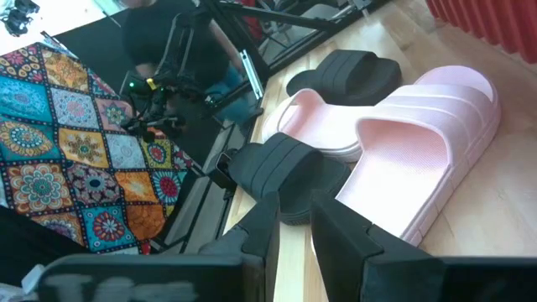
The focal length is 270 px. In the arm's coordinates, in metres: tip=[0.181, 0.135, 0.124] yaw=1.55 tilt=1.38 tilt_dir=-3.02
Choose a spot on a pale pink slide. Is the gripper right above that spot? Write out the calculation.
Pale pink slide: pixel (413, 172)
Where the gripper would land: below the image
Gap right in the image ≈ 0.054 m
Gap up in the image ≈ 0.107 m
Image right, in the arm's axes = (cos(yaw), sin(yaw)) = (cos(1.55), sin(1.55)) = (0.021, 1.000)
Image up, in the arm's axes = (-sin(yaw), cos(yaw)) = (-1.000, 0.021)
Move = gap right · image right + gap up · image up = 0.054 · (0.021, 1.000) + 0.107 · (-1.000, 0.021) = (-0.106, 0.056) m
Target = tip + move = (0.181, 0.135) + (-0.106, 0.056) = (0.075, 0.191) m
Distance to move = √((-0.106)² + 0.056²) = 0.120 m
Lined up (within 0.02 m)? 0.120 ≥ 0.02, so no
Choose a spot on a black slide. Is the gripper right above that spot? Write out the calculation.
Black slide: pixel (355, 78)
Where the gripper would land: below the image
Gap right in the image ≈ 0.061 m
Gap up in the image ≈ 0.311 m
Image right, in the arm's axes = (cos(yaw), sin(yaw)) = (cos(1.55), sin(1.55)) = (0.021, 1.000)
Image up, in the arm's axes = (-sin(yaw), cos(yaw)) = (-1.000, 0.021)
Move = gap right · image right + gap up · image up = 0.061 · (0.021, 1.000) + 0.311 · (-1.000, 0.021) = (-0.310, 0.068) m
Target = tip + move = (0.181, 0.135) + (-0.310, 0.068) = (-0.129, 0.203) m
Distance to move = √((-0.310)² + 0.068²) = 0.317 m
Lined up (within 0.02 m)? 0.317 ≥ 0.02, so no
